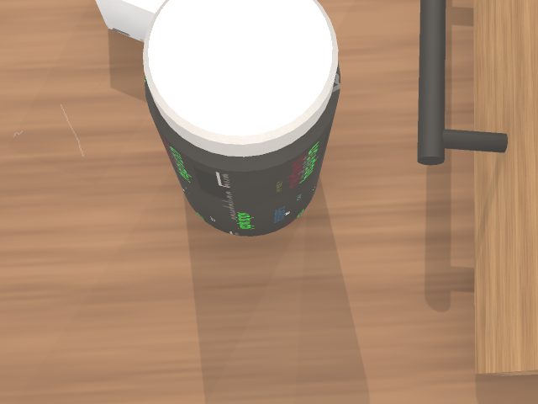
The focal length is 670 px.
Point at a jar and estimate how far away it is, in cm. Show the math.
Pixel: (244, 105)
Edges: (152, 118), (333, 118)
Span in pixels = 333 − 152 = 181 px
Real span ≈ 5.9 cm
Depth = focal length × real span ÷ span in pixels = 670 × 5.9 ÷ 181 = 21.8 cm
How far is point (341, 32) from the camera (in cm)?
34.6
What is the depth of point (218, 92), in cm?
20.3
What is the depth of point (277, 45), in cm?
20.7
